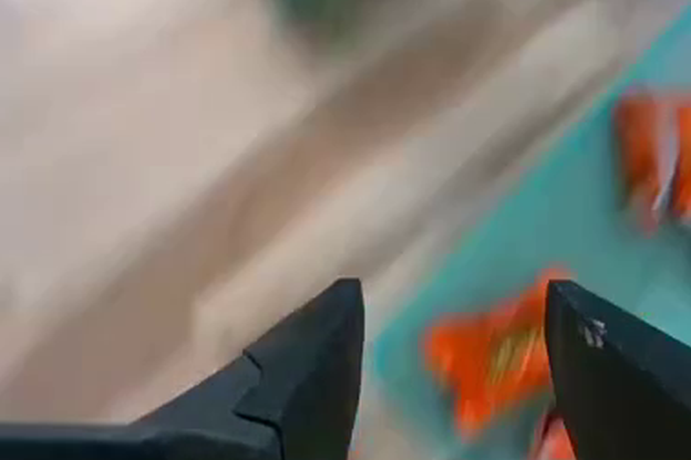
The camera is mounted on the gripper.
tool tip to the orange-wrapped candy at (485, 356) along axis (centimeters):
13.8
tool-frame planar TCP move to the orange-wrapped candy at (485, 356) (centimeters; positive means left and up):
-2.6, -10.3
